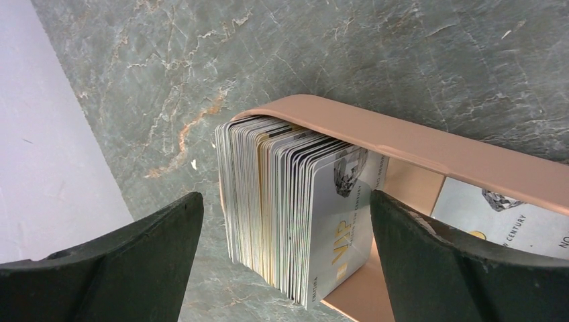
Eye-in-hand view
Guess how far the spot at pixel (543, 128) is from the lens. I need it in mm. 111 mm
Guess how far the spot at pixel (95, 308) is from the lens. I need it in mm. 66 mm
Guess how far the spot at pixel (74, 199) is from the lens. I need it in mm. 407 mm
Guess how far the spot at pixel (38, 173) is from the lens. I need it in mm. 376 mm
